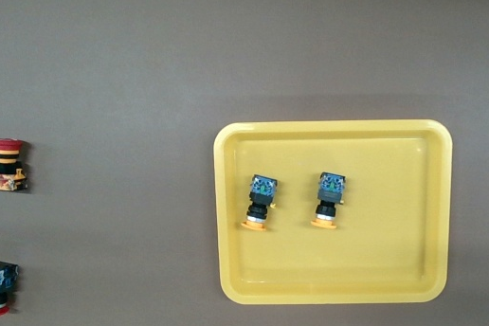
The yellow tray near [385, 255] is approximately 13 inches in width.
